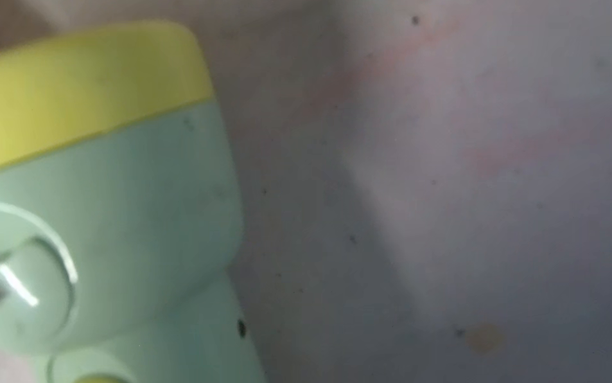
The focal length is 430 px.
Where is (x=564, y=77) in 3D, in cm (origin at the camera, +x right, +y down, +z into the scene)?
(4.0, -1.7, 8.3)

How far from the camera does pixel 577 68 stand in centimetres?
8.2

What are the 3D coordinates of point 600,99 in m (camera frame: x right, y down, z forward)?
(0.045, -0.014, 0.083)

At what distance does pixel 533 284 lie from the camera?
0.090 meters

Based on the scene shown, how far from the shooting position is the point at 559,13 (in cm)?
8.1

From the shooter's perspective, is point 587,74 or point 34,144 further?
point 587,74

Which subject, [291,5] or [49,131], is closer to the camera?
[49,131]

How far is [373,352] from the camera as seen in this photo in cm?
9.4

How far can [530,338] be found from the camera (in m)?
0.092

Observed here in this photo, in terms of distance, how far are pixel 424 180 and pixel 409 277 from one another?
1.8 centimetres

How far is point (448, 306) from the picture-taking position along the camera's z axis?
9.1 cm

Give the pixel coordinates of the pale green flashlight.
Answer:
(117, 243)

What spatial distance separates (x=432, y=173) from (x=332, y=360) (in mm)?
41

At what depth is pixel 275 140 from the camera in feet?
0.278

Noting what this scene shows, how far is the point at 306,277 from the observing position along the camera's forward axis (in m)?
0.091

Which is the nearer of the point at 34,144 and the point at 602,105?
the point at 34,144
